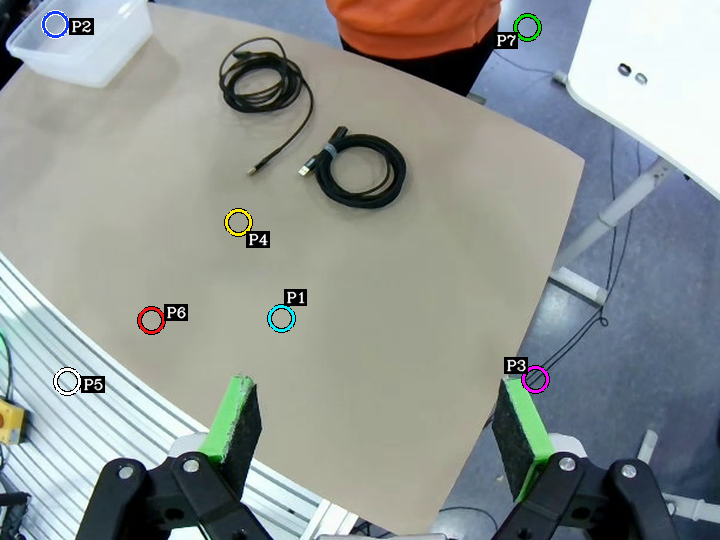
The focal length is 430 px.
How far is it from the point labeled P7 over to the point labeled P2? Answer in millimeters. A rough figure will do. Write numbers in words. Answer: two thousand one hundred millimetres
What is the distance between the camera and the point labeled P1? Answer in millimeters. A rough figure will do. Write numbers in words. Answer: five hundred twenty-one millimetres
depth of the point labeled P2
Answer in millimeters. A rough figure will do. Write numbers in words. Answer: six hundred eighty-six millimetres
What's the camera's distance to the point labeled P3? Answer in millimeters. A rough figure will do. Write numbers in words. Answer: one thousand three hundred forty-seven millimetres
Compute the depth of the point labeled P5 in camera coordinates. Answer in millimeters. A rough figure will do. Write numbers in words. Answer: six hundred thirty-four millimetres
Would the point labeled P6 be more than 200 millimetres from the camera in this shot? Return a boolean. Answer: true
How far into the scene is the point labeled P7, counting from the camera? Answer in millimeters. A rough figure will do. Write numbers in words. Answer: one thousand eight hundred eighty millimetres
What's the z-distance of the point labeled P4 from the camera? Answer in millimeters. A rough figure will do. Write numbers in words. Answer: five hundred sixty-four millimetres
